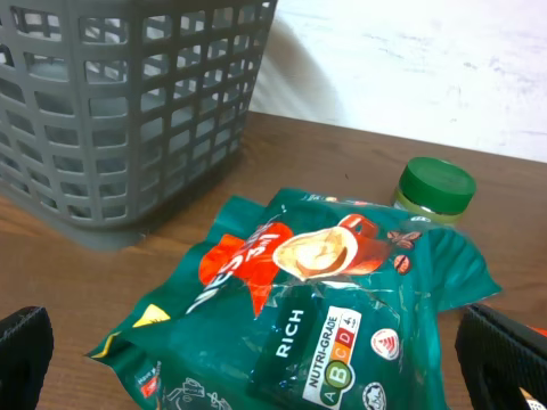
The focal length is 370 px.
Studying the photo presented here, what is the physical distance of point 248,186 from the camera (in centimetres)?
43.3

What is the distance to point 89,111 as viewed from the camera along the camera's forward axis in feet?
0.702

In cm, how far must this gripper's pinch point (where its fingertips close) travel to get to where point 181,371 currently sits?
11.0

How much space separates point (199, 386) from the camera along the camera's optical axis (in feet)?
0.594

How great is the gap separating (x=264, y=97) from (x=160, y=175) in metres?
0.347

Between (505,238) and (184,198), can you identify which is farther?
(505,238)

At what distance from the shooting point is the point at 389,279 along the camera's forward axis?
0.634ft

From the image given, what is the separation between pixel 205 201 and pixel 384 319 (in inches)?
10.16

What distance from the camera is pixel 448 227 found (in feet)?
0.791

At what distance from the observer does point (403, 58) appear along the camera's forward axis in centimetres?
56.0

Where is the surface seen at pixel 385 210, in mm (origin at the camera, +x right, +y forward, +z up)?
(78, 261, -4)

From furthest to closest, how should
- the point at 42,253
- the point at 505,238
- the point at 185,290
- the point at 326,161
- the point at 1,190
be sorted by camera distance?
the point at 326,161
the point at 505,238
the point at 1,190
the point at 42,253
the point at 185,290

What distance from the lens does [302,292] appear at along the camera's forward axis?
19.4cm

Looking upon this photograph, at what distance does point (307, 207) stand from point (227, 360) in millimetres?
136

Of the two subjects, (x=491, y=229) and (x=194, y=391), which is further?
(x=491, y=229)

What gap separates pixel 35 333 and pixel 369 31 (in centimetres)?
57.1

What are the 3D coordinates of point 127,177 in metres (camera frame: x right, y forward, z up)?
(-0.106, 0.262, 0.020)

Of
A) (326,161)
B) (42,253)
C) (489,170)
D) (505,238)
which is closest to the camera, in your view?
(42,253)

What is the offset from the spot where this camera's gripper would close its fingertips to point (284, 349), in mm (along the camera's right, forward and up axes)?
(9, 80, -34)

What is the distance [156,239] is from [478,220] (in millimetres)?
381

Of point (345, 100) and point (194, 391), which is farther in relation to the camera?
point (345, 100)

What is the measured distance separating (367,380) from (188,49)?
251 mm

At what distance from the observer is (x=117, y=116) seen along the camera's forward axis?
0.739 ft

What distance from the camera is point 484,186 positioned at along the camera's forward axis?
0.541 meters

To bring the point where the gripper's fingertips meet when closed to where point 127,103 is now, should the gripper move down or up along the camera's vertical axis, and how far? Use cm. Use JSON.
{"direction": "up", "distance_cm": 9.7}

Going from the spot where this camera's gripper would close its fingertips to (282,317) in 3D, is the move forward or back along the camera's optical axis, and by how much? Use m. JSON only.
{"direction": "forward", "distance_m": 0.091}

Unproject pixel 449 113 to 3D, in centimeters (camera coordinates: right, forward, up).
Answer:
(28.4, 60.6, 14.8)
